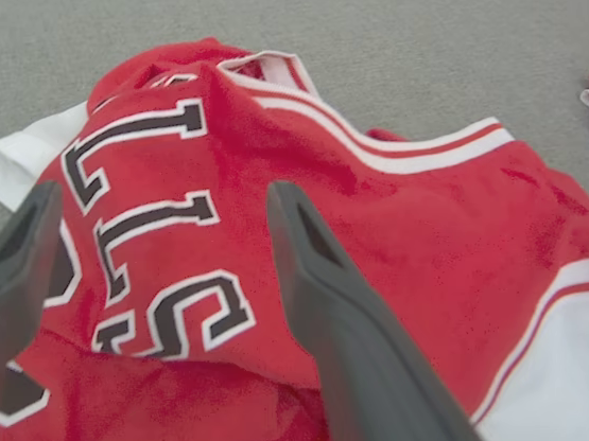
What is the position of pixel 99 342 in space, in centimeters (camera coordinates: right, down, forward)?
(-5.9, 3.8, 15.7)

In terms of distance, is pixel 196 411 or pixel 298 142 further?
pixel 298 142

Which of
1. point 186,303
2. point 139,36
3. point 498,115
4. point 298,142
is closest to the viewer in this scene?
point 186,303

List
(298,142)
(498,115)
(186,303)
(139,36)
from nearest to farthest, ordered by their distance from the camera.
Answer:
(186,303)
(298,142)
(139,36)
(498,115)

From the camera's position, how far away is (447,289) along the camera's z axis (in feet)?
0.673

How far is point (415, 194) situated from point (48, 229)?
15.0cm

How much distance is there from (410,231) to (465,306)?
3.1cm

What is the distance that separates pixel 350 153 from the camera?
8.02 inches

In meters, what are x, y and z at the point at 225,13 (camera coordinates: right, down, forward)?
(-0.043, -0.136, 0.330)

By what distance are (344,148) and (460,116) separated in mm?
163

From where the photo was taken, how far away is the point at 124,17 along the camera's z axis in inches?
11.71

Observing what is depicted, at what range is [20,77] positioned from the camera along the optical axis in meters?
0.242

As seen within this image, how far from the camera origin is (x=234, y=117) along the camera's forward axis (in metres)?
0.174

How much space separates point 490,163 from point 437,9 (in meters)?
0.228

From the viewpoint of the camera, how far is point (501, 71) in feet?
1.254

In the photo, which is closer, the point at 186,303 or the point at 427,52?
the point at 186,303

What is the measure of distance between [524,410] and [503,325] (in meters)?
0.030

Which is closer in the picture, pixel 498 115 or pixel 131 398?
pixel 131 398

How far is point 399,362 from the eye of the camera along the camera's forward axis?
0.074 meters

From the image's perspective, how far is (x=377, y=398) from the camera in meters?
0.072

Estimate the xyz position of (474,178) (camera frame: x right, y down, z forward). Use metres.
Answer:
(0.068, -0.018, 0.226)

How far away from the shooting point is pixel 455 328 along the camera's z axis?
20.1cm
